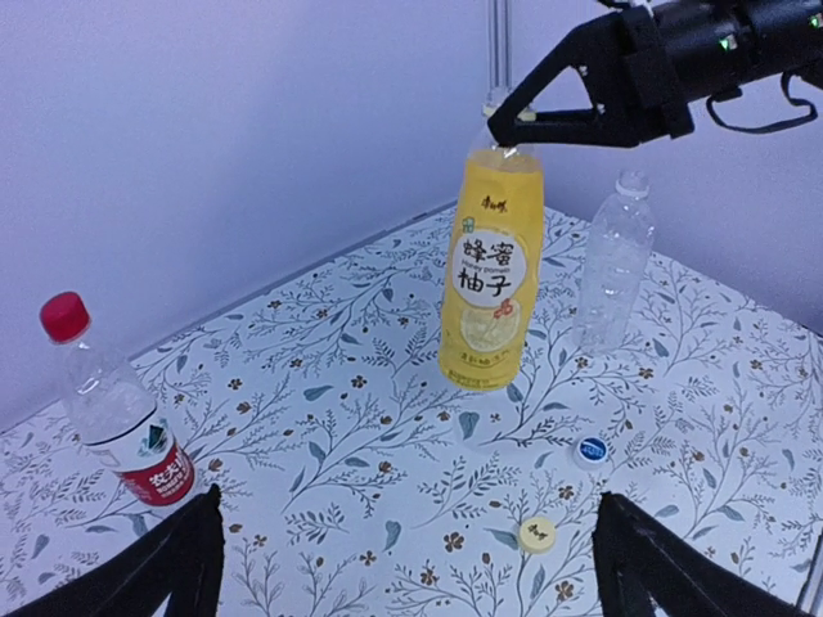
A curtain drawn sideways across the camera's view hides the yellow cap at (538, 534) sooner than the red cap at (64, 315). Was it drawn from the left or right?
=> right
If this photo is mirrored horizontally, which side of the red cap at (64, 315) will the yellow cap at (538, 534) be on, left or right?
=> left
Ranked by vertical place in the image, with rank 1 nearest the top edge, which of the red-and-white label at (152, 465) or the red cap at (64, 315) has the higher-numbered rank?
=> the red-and-white label
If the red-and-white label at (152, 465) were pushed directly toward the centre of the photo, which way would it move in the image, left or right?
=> right
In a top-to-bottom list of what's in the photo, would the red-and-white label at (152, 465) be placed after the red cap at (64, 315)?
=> yes
